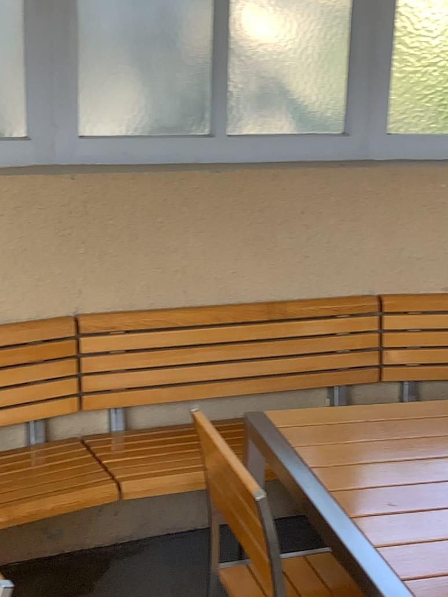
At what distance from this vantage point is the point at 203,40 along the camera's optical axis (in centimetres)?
303

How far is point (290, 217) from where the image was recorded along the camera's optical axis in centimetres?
313

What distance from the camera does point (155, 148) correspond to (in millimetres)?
2964

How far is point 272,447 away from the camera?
7.21 feet

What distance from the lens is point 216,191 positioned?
9.89 feet

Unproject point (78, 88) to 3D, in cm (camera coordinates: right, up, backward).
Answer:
(-47, 67, -291)

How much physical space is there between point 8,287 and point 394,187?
1353 millimetres

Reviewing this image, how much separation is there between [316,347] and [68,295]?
0.87 meters

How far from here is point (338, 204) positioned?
3.17 metres

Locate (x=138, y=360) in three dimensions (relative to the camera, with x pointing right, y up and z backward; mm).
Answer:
(-274, -199, -2971)

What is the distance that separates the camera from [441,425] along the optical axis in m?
2.35

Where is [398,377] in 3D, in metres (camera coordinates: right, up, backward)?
(0.61, -0.28, -3.29)

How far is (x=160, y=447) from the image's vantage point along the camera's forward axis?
114 inches

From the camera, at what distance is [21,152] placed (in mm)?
2821
